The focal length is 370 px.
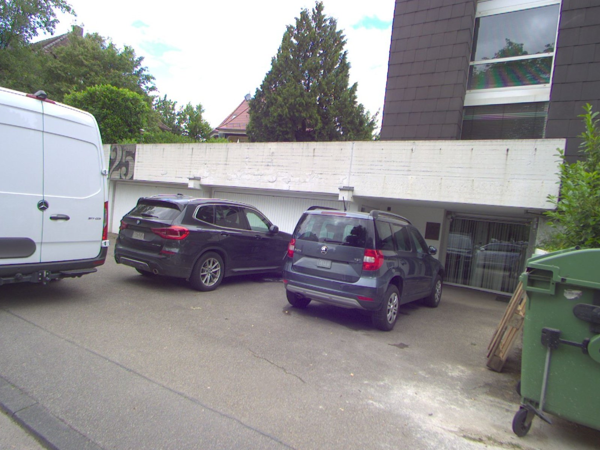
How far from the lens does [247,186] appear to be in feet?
36.4

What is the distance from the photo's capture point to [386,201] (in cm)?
1008

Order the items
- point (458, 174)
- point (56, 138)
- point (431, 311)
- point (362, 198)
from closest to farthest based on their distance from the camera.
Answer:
point (56, 138) → point (431, 311) → point (458, 174) → point (362, 198)

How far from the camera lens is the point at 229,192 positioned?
12245mm

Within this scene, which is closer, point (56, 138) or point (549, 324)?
point (549, 324)

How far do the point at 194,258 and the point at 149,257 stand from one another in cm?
71

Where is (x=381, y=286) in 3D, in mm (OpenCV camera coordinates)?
(1107, 797, 4998)

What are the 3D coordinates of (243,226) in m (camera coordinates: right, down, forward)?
(-1.15, 0.03, 7.49)

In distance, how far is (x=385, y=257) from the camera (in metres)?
5.00

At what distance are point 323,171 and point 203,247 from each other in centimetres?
446

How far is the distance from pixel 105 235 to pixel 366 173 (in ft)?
19.8

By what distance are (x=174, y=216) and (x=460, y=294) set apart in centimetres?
714

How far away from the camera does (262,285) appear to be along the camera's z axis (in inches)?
313

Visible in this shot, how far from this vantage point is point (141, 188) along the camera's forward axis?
14.5 meters

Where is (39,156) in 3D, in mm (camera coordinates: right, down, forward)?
(-3283, -825, 4655)

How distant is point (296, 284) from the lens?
5.62m

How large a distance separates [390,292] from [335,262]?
34.5 inches

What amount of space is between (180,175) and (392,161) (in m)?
7.26

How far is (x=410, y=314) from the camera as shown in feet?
21.9

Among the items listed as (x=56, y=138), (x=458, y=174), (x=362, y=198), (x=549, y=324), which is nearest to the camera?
(x=549, y=324)

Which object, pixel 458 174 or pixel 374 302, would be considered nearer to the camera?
pixel 374 302

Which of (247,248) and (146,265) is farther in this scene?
(247,248)

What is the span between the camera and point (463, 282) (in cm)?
1077
